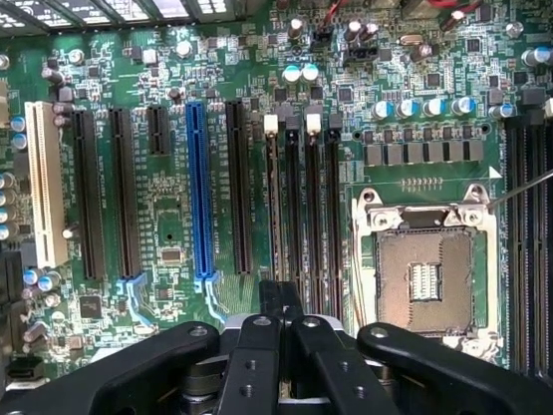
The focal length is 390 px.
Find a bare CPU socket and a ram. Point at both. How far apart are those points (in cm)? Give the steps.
Bare CPU socket: pixel (422, 275), depth ≈ 20.6 cm
Ram: pixel (274, 206), depth ≈ 20.7 cm
Gap in the image plane ≈ 8.7 cm
Depth gap = 20.7 − 20.6 = 0.1 cm
Total distance = √(gap in the image plane² + depth gap²) = √(8.7² + 0.1²) = 8.7 cm
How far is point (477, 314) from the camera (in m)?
0.207
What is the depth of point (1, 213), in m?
0.207
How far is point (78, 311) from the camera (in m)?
0.218
